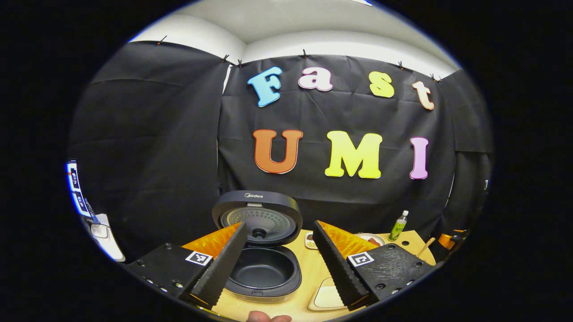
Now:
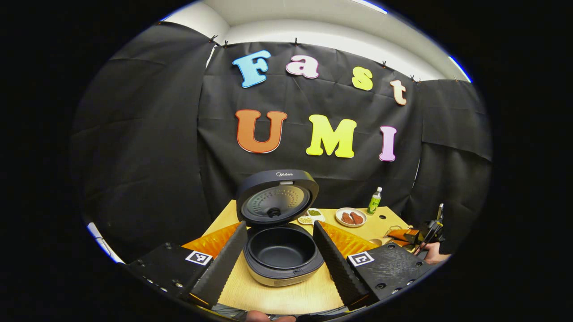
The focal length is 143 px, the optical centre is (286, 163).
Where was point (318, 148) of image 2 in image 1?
[338, 169]
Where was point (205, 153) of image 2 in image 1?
[226, 171]
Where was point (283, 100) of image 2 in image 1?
[299, 117]
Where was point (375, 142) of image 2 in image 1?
[405, 158]
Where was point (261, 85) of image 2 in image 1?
[276, 103]
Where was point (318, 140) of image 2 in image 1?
[339, 159]
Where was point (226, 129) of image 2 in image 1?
[244, 148]
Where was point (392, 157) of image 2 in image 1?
[424, 174]
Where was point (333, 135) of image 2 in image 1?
[355, 153]
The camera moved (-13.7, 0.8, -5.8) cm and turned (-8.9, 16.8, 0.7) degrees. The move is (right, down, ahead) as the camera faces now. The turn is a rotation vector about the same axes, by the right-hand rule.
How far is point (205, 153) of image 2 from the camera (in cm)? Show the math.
Match in image 1: (226, 171)
Lens distortion: too large to triangulate
Estimated depth ≈ 80.0 cm
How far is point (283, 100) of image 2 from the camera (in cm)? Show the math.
Match in image 1: (299, 117)
Lens distortion: too large to triangulate
Estimated depth ≈ 78.1 cm
